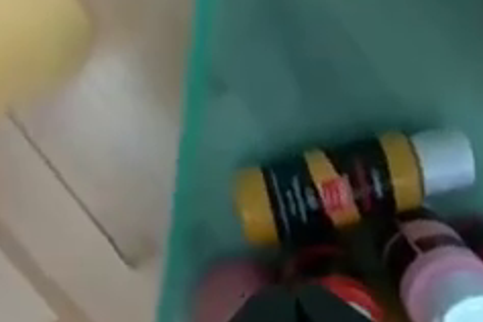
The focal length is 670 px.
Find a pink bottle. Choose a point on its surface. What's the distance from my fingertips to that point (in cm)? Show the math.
Where the fingertips would meet: at (306, 319), depth ≈ 10.9 cm
Pink bottle: at (455, 306), depth ≈ 21.4 cm
Ahead = object depth - fingertip depth = 21.4 - 10.9 = 10.5 cm
Right of the fingertips ≈ 5.8 cm
Down from the fingertips ≈ 1.4 cm
Distance = sqrt(ahead^2 + right^2 + down^2) = sqrt(10.5^2 + 5.8^2 + 1.4^2) = 12.1 cm
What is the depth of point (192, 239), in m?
0.313
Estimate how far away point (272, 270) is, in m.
0.305
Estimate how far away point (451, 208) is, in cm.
31.1
